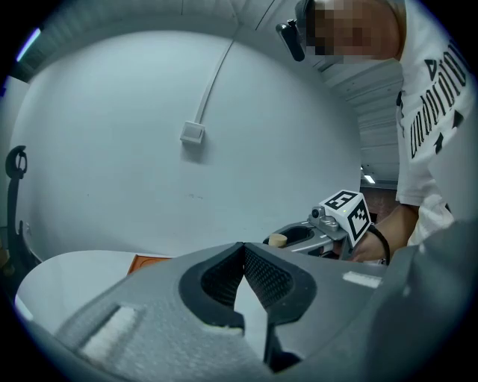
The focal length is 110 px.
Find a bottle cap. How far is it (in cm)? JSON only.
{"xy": [277, 239], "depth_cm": 16.7}
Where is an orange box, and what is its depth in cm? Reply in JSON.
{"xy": [148, 262], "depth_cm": 30.4}
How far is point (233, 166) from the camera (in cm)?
54.0
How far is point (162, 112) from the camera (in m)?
0.407
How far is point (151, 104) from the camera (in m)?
0.382
